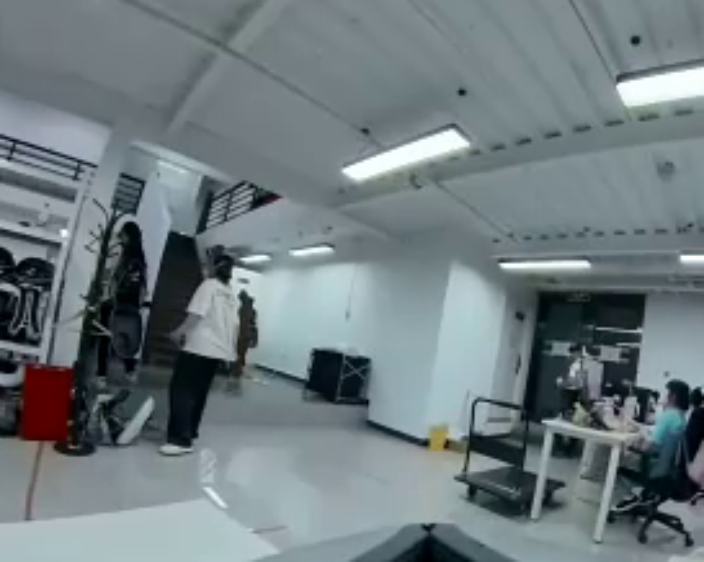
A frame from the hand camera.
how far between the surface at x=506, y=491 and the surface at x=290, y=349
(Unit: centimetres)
~343.0 cm
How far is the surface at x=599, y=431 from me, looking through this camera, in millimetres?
Its depth is about 2027 mm.
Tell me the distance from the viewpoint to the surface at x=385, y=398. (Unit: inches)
I'd say 169.3 in.
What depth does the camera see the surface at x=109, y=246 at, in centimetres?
Around 251.9 cm.
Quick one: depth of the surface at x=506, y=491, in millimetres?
The depth is 2195 mm.
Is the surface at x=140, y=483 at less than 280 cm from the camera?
yes
